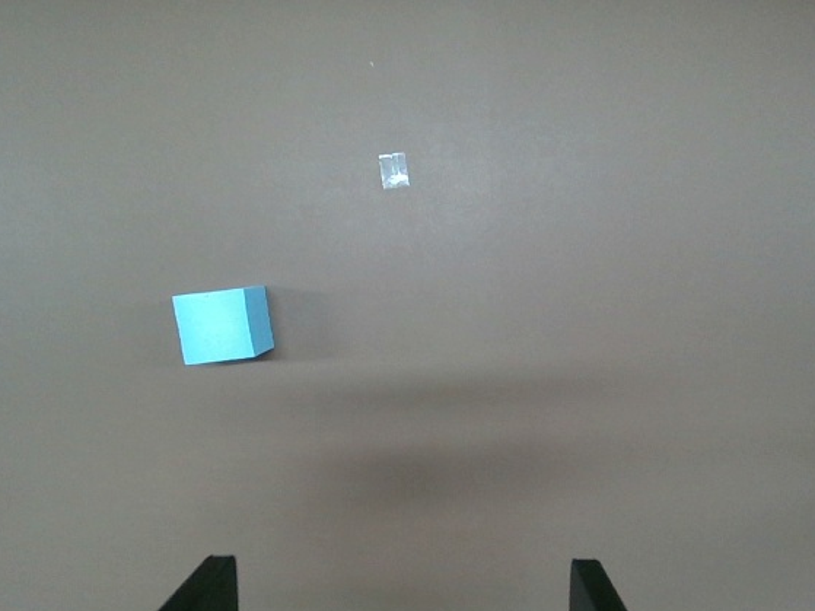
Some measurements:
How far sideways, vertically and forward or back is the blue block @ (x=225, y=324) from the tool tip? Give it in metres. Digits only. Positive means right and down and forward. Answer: -0.173, -0.061, 0.317
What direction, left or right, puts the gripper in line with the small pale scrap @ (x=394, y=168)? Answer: left
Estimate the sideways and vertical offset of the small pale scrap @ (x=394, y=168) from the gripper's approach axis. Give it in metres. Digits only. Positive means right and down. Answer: -0.033, -0.200
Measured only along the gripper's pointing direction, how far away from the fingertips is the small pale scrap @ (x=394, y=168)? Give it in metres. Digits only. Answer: 0.361
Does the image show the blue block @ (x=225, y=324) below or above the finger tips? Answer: above
